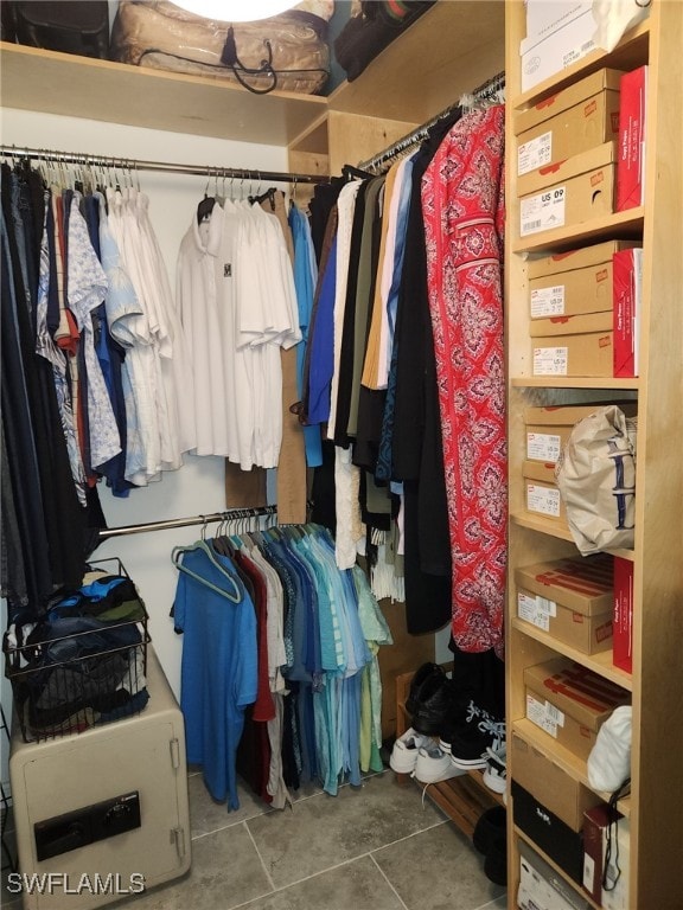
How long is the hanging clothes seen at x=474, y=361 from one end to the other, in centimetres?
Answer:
116.9 cm
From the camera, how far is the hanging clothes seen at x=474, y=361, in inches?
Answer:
76.6 in
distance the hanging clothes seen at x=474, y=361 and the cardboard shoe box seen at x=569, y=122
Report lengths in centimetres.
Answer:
51.2 cm
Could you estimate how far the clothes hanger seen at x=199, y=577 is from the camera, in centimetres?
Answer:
262.2 cm
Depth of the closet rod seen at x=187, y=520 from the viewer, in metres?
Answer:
2.834 m
